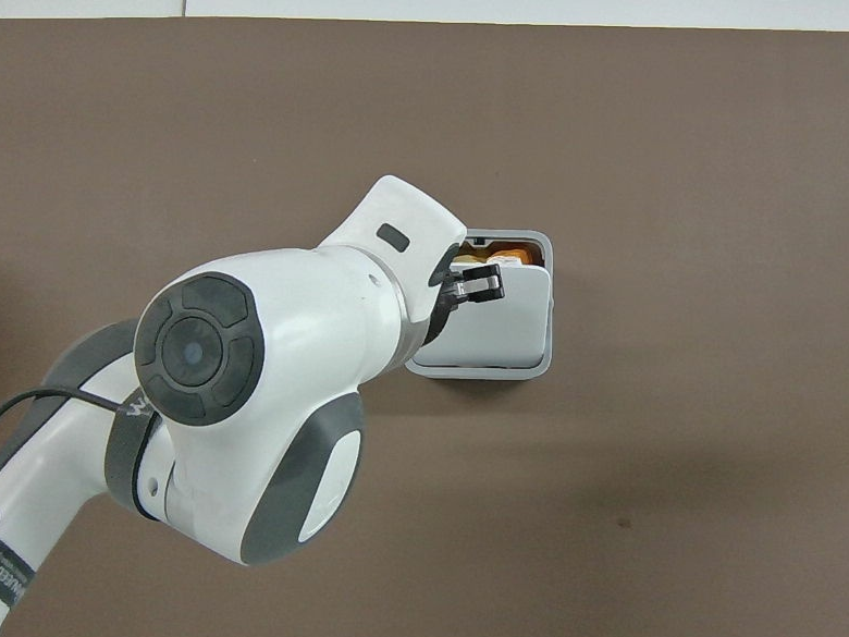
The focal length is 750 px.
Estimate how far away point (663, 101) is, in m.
0.923
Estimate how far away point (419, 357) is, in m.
0.751
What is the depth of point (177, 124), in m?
0.902
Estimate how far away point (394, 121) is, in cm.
91.1
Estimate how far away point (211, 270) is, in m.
0.357
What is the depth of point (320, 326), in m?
0.377
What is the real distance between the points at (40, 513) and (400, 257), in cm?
24.4
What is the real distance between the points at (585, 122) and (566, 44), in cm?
10.3
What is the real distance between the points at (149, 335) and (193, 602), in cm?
58.8
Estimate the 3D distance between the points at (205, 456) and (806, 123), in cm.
81.8
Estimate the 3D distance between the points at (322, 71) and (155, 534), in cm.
57.7
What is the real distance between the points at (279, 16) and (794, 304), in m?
0.720
